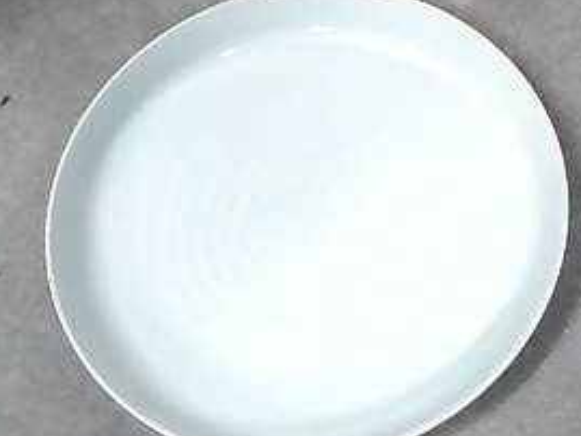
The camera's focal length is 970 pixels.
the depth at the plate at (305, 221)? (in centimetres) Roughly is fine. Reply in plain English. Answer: In this image, the depth of the plate at (305, 221) is roughly 36 cm.
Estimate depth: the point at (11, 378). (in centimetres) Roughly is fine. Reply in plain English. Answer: The distance between the lens and the point at (11, 378) is 36 cm.
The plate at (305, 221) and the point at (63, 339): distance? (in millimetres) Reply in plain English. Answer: As the crow flies, the plate at (305, 221) to the point at (63, 339) is 100 mm.
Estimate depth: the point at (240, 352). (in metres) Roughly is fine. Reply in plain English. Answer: The point at (240, 352) appears at a camera distance of 0.34 m.
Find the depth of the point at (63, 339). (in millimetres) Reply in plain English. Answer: In camera coordinates, the point at (63, 339) has a depth of 358 mm.
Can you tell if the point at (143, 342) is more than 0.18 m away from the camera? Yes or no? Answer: Yes
